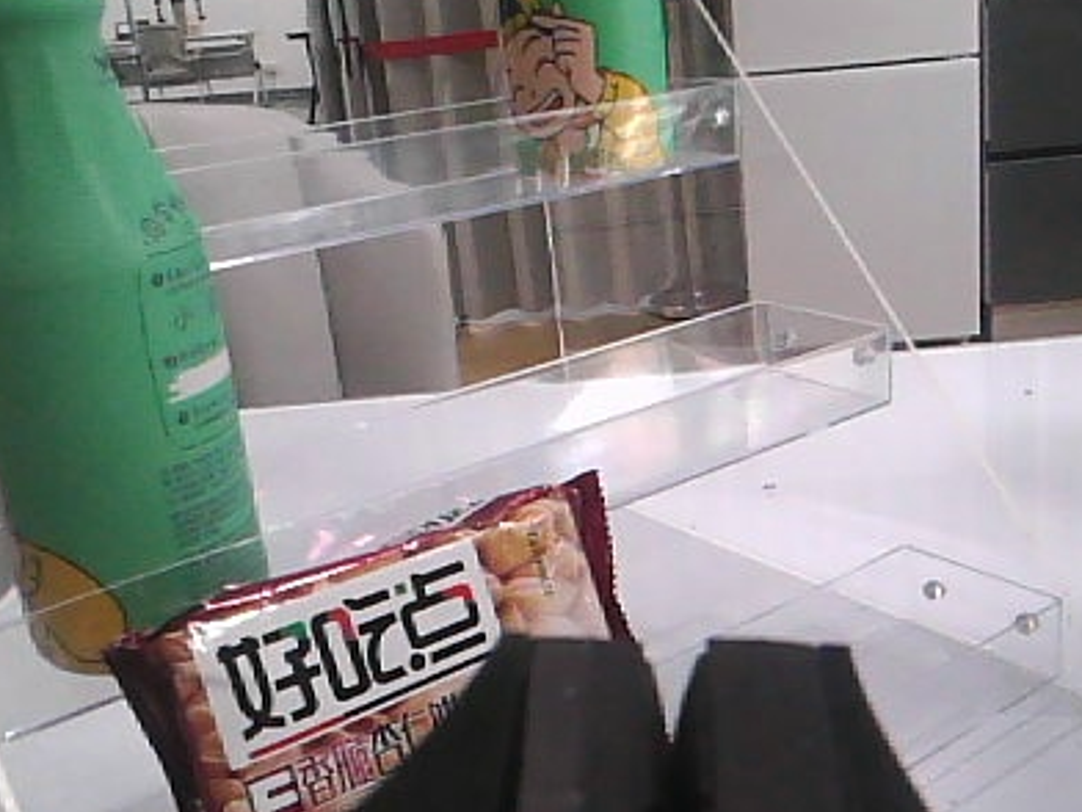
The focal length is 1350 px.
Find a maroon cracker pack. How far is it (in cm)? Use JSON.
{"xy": [282, 694], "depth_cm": 34.2}
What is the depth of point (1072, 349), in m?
0.908
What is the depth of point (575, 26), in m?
0.512
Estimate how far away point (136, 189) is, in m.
0.346
